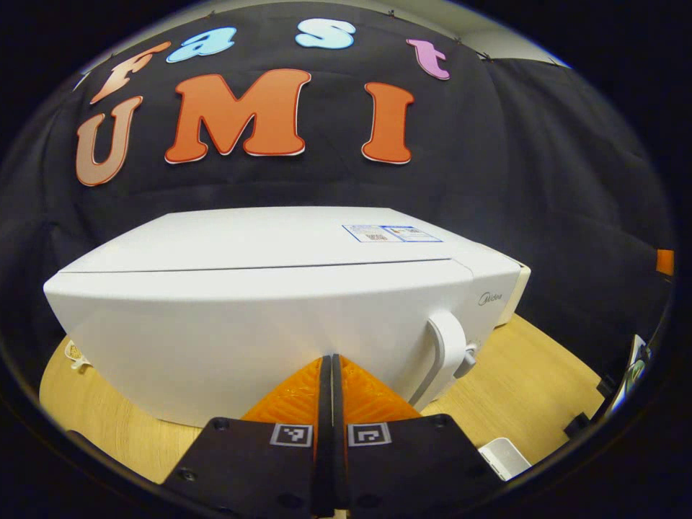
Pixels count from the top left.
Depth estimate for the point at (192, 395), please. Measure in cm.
Somewhere near 11.7 cm.
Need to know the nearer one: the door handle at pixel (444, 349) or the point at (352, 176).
I'd say the door handle at pixel (444, 349).
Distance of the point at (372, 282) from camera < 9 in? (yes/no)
yes
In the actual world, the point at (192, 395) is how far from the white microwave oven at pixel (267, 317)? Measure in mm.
Roughly 113 mm in a straight line.
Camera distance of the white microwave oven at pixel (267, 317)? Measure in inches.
Its depth is about 4.3 in.
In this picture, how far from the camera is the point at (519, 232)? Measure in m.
I'd say 0.750 m.
